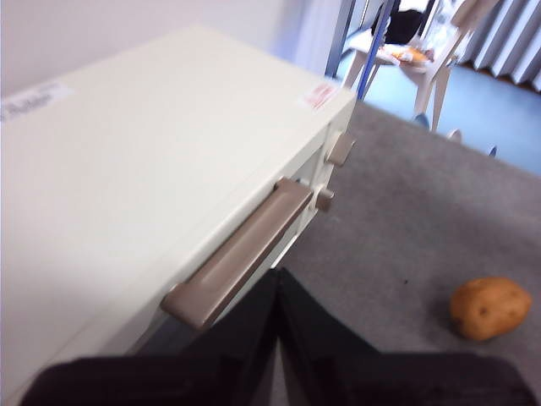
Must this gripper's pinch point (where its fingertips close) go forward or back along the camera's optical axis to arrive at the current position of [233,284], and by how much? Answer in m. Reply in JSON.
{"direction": "forward", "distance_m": 0.099}

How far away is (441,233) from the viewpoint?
54.6 cm

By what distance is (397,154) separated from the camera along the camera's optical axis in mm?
665

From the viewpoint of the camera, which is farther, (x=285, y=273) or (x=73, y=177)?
(x=73, y=177)

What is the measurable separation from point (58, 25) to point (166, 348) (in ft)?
1.470

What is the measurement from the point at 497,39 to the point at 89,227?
314.4cm

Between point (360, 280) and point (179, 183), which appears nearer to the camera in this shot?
point (179, 183)

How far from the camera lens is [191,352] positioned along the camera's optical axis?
8.0 cm

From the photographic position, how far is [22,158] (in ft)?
0.811

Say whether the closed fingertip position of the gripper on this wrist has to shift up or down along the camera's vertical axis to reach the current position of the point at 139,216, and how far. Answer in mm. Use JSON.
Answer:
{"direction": "up", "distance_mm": 22}

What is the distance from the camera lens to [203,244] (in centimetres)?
22.4

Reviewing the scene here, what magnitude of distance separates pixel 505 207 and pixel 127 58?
1.882 ft

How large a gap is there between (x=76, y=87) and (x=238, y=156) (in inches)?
5.83

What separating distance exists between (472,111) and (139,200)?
2590 millimetres

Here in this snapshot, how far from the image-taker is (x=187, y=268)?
21.8 centimetres

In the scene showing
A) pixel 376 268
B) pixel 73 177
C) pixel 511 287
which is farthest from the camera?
pixel 376 268

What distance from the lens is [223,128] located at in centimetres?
30.1

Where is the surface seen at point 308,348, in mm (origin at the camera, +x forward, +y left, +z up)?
(80, -7, -30)

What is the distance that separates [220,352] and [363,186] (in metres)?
0.537

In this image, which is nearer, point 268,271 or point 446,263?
point 268,271

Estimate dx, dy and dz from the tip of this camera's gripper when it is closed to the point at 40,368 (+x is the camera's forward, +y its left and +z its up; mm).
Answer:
(42, 102, -41)

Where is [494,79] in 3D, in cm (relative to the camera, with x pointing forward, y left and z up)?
(277.9, -156.5, 89.7)

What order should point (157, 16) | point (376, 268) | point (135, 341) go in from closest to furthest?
point (135, 341) → point (376, 268) → point (157, 16)

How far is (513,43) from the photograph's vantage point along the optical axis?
2.584 meters

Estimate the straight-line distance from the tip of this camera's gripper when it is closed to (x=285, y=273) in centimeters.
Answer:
0.7

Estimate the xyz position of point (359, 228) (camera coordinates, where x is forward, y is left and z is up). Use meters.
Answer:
(0.529, -0.114, -0.035)

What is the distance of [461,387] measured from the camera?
0.168 ft
